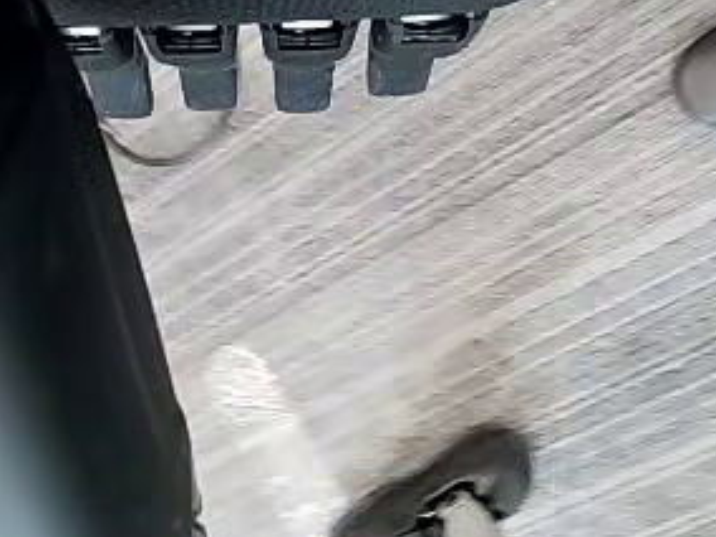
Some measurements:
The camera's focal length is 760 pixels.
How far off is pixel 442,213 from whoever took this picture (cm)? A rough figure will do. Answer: 62 centimetres
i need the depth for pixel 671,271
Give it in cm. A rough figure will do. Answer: 61 centimetres
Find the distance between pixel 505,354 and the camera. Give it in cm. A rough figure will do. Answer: 64 centimetres
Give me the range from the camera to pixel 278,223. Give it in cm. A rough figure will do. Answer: 63 centimetres
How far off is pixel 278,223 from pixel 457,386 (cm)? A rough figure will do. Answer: 20 centimetres
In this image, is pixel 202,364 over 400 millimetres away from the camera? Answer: Yes
